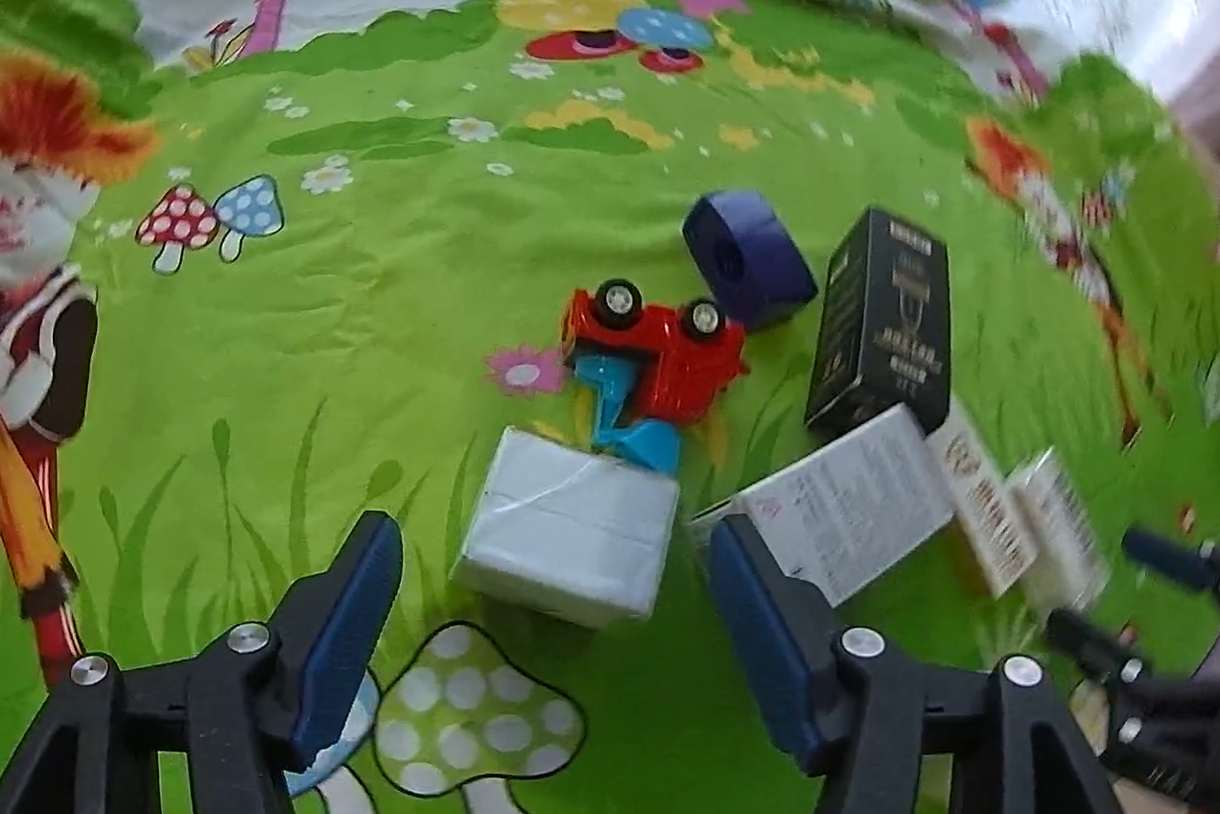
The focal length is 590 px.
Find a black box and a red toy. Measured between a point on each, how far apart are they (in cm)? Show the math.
Black box: at (884, 337), depth ≈ 16.9 cm
Red toy: at (687, 349), depth ≈ 16.6 cm
Gap in the image plane ≈ 6.8 cm
Depth gap = 16.9 - 16.6 = 0.3 cm
Straight-line distance = sqrt(gap in the image plane^2 + depth gap^2) = sqrt(6.8^2 + 0.3^2) = 6.8 cm
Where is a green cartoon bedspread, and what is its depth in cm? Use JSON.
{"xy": [228, 241], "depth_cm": 19.5}
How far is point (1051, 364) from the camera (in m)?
0.233
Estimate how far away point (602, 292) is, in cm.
16.3
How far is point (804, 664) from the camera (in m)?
0.071
